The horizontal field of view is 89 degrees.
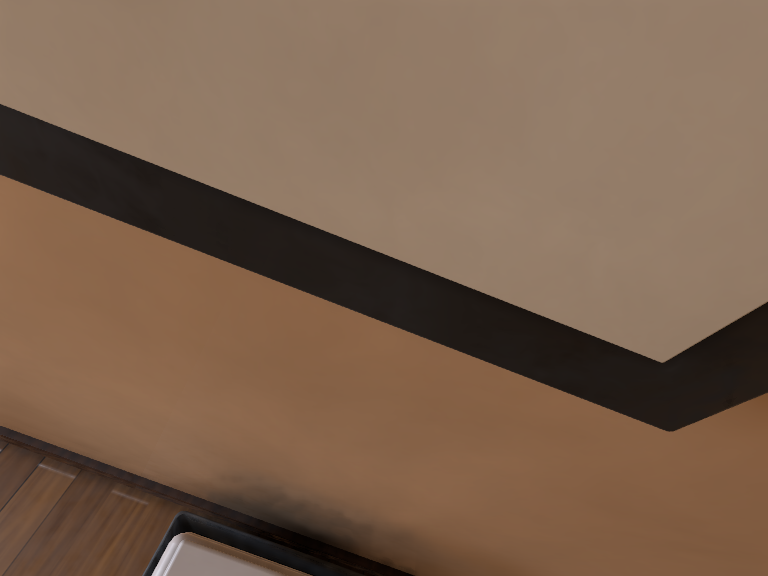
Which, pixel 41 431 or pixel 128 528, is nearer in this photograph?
pixel 41 431

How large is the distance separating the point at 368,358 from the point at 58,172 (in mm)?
271

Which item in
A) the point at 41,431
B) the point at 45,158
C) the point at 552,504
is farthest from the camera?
the point at 41,431

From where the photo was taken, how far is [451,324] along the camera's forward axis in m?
0.231

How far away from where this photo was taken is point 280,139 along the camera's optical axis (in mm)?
156

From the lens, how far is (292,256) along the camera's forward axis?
0.224m

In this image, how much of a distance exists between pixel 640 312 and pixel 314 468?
2.125 ft

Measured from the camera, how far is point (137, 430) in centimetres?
81.6

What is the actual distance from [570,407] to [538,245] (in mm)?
258

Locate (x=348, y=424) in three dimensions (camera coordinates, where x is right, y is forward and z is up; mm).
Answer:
(-46, 515, -178)

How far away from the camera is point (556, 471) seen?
18.09 inches

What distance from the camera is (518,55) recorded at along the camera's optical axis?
0.379ft

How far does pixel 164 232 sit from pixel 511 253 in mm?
200

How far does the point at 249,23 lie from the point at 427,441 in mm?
467

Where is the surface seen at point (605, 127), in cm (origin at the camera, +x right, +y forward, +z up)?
(6.9, 12.3, 5.0)

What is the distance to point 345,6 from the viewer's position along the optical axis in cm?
11.8

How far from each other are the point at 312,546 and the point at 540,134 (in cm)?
140.2

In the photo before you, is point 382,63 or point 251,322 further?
point 251,322

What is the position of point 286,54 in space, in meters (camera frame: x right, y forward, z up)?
(-0.033, 0.132, 0.078)

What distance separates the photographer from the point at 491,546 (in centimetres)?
76.5

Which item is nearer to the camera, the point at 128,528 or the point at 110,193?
the point at 110,193

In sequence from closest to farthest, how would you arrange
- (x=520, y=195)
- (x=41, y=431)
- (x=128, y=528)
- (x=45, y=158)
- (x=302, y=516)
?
1. (x=520, y=195)
2. (x=45, y=158)
3. (x=302, y=516)
4. (x=41, y=431)
5. (x=128, y=528)

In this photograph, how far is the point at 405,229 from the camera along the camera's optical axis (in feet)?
0.566
